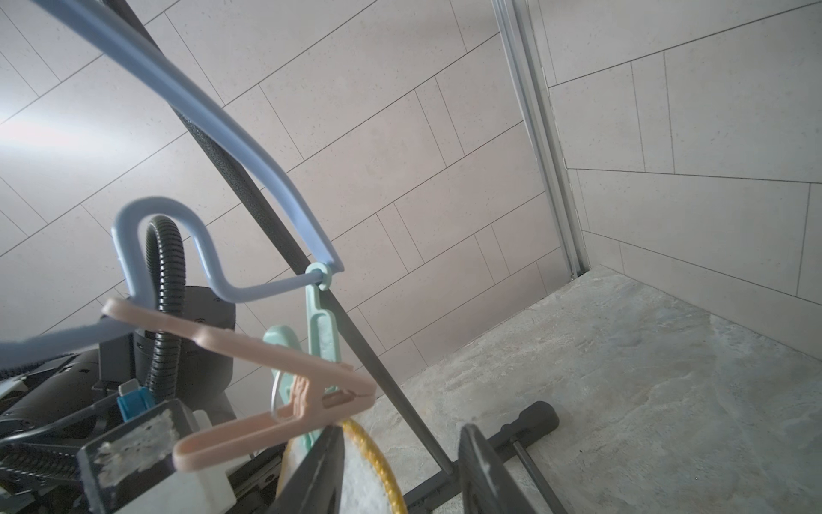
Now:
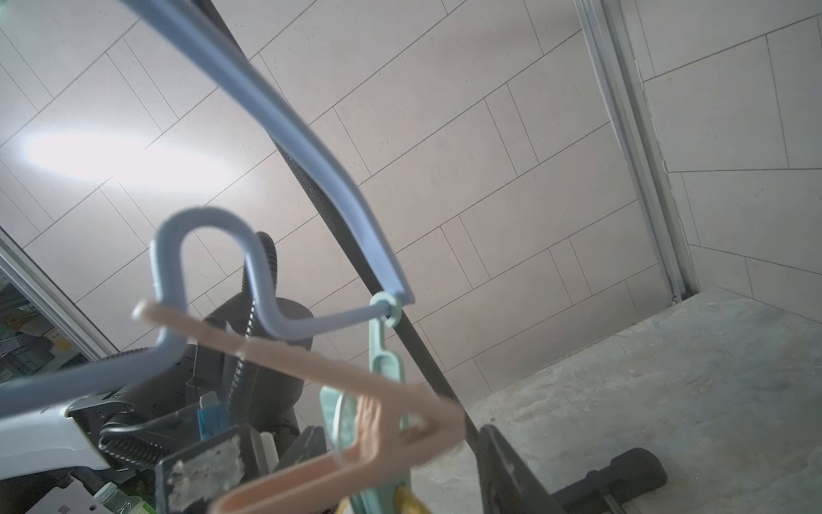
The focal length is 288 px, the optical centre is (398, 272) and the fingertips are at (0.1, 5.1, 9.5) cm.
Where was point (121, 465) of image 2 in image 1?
[20, 487]
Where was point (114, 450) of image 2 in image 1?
[12, 465]
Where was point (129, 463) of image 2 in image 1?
[31, 479]
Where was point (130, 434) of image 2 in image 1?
[32, 446]
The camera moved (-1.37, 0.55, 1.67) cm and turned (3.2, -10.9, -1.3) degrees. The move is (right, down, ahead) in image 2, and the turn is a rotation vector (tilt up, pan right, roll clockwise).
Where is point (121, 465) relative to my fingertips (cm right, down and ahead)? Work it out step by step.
In image 1: (20, 487)
Lens distortion: small
With the camera's turn undone = (20, 487) rotated by (-3.2, 10.9, 1.3) degrees = (127, 461)
Parallax in x = 127 − 121 = 6 px, too small to triangulate
Depth by eye ≈ 21.2 cm
Right of the camera ≈ -20.5 cm
Down from the camera ≈ 13.3 cm
Offset = (right, down, depth) − fingertips = (-20.5, 13.3, 21.2) − (0.1, 5.1, 9.5) = (-20.6, 8.2, 11.7) cm
Between the fingers? no
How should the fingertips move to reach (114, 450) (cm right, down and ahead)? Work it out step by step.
In image 1: (12, 465)
Lens distortion: small
With the camera's turn undone = (12, 465) rotated by (-3.2, 10.9, 1.3) degrees = (123, 441)
Parallax in x = 123 − 114 = 9 px, too small to triangulate
Depth by eye ≈ 20.2 cm
Right of the camera ≈ -20.1 cm
Down from the camera ≈ 11.6 cm
Offset = (right, down, depth) − fingertips = (-20.1, 11.6, 20.2) − (0.1, 5.1, 9.5) = (-20.2, 6.5, 10.7) cm
Between the fingers? no
